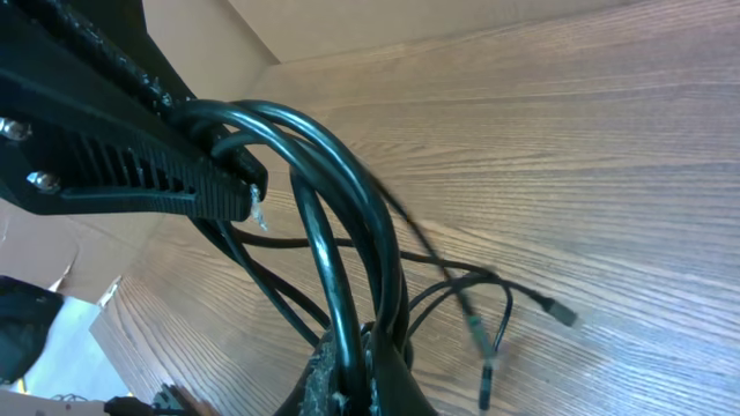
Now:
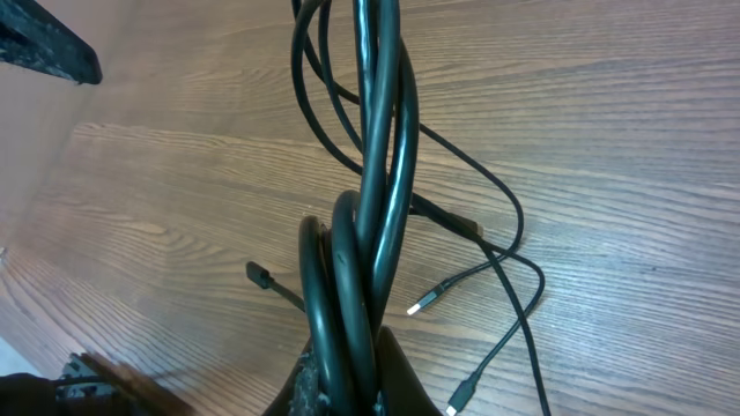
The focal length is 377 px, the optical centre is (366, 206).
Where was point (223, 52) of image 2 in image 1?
[325, 124]
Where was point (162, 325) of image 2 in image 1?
[244, 370]
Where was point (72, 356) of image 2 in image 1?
[163, 386]
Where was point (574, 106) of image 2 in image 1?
[678, 206]
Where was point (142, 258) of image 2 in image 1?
[234, 303]
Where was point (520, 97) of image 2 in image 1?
[617, 192]
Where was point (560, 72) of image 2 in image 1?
[662, 170]
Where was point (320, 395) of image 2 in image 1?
on the gripper
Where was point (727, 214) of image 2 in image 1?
out of view
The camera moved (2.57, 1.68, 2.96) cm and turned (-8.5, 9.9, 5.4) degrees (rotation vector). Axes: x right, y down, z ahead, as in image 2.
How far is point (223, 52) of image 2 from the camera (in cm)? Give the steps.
Match in image 1: (325, 124)
Lens distortion: small
Corrected for the turn = (325, 124) rotated by (8.5, -9.9, -5.4) degrees = (243, 67)
Disparity in x = 243 - 223 = 20 px
Pixels from centre = 243 - 366 = -123 px
Depth = (focal length * move right - pixels from centre * move ahead) / disparity = (377 * 2.57 - (-123) * 2.96) / 20 = (968.89 - (-364.08)) / 20 = 1332.97 / 20 = 66.6 cm
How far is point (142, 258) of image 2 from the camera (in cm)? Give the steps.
Match in image 1: (234, 303)
Lens distortion: small
Corrected for the turn = (234, 303) rotated by (8.5, -9.9, -5.4) degrees = (169, 266)
Disparity in x = 169 - 142 = 27 px
Pixels from centre = 169 - 366 = -197 px
Depth = (focal length * move right - pixels from centre * move ahead) / disparity = (377 * 2.57 - (-197) * 2.96) / 27 = (968.89 - (-583.12)) / 27 = 1552.01 / 27 = 57.5 cm
